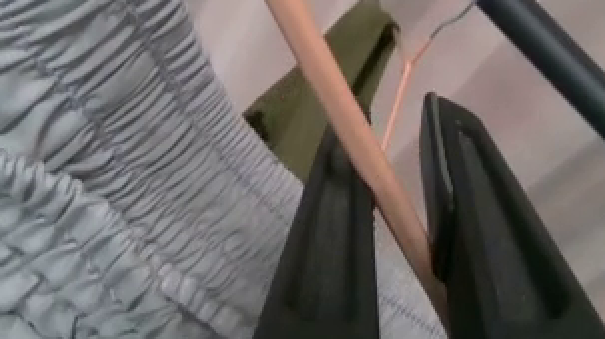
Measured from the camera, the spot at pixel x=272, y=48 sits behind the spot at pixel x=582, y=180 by 0.27 metres.
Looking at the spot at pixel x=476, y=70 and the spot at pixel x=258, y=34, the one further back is the spot at pixel x=258, y=34.
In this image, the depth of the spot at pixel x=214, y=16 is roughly 1.40 metres.
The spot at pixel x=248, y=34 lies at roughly 1.36 metres from the camera.
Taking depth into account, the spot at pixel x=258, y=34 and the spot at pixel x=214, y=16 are 0.13 metres apart.
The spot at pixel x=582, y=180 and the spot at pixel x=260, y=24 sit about 0.69 metres from each other.
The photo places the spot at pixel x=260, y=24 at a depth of 1.32 metres.
